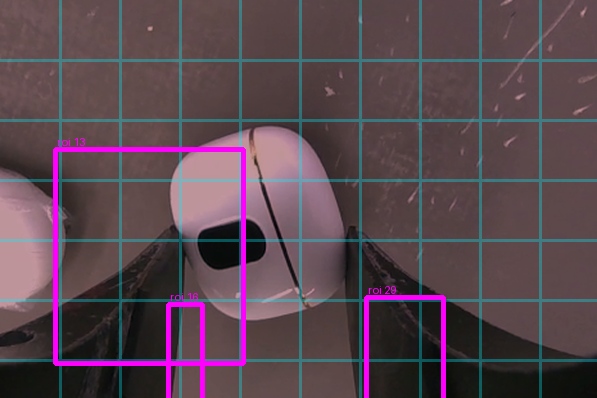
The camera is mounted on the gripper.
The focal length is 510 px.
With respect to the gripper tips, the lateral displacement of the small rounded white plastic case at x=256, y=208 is 0.1 inches left.
